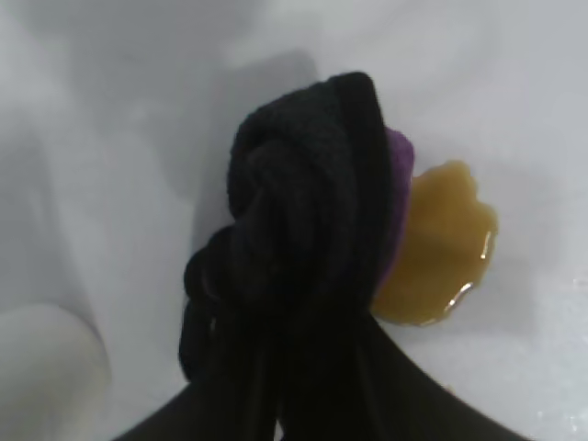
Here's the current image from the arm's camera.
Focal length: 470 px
Tell me how far into the scene the rag at (303, 249) sits, measured from the camera. [centimetres] A rough figure will do.
Answer: 9
Give a pixel on an amber stain, and its distance along the optical axis in centimetres.
Answer: (441, 249), 12 cm
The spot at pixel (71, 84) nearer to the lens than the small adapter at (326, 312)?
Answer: small adapter not found
